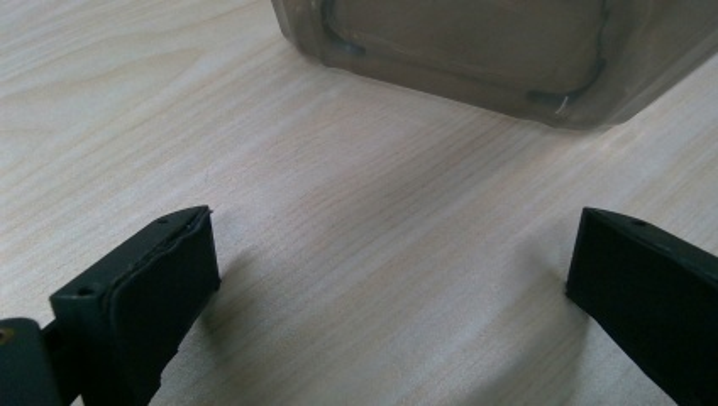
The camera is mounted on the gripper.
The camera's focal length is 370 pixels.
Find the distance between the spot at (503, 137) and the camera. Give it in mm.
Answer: 125 mm
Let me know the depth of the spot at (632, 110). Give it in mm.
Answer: 127 mm
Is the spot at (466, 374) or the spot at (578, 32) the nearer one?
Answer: The spot at (466, 374)
